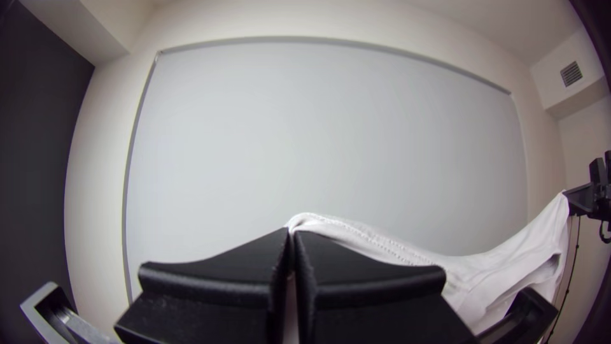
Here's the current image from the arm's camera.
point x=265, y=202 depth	64.7 centimeters
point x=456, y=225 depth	61.0 centimeters
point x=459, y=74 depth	67.8 centimeters
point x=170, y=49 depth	74.2 centimeters
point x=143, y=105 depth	71.9 centimeters
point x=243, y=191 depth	65.5 centimeters
